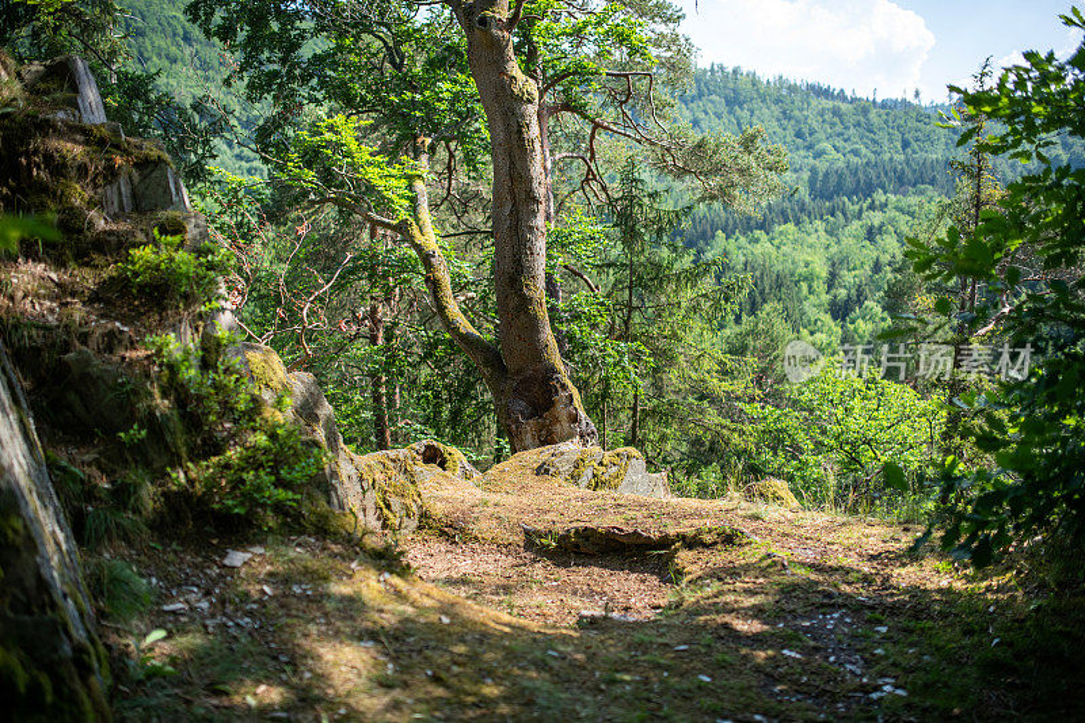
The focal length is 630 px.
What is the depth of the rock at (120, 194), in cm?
365.6
